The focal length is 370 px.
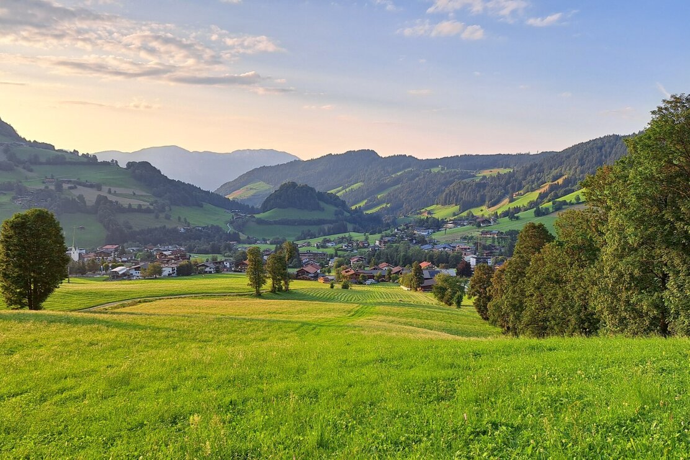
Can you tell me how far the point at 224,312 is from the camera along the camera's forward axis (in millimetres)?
46281

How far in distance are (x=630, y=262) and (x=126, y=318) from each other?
39252 mm

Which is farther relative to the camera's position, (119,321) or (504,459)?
(119,321)

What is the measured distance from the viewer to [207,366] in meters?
13.8

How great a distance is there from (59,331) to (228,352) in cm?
1333

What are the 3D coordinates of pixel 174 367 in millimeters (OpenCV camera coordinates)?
(-6403, 5178, 13727)

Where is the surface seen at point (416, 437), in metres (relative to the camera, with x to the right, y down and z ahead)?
(1.48, 4.28, 7.54)

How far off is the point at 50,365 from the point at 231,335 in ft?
40.3

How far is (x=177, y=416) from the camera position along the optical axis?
9.38 metres

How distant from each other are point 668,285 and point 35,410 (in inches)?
1254

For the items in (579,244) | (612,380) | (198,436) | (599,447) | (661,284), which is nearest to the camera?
(599,447)

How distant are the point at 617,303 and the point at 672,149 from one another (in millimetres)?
11232

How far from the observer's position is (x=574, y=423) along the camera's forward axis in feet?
23.8

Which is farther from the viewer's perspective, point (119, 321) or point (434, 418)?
point (119, 321)

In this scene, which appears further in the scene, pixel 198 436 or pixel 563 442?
pixel 198 436

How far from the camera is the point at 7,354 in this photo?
16.1m

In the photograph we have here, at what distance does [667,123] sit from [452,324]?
115 feet

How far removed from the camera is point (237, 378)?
12180 millimetres

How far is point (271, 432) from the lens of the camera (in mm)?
8109

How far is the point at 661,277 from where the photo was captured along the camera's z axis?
25.2 metres

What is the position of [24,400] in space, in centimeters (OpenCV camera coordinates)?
(-921, 490, 1049)

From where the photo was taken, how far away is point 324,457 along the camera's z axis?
7.03 metres

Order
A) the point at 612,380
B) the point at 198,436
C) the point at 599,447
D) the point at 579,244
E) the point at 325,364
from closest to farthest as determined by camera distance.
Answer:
the point at 599,447 < the point at 198,436 < the point at 612,380 < the point at 325,364 < the point at 579,244
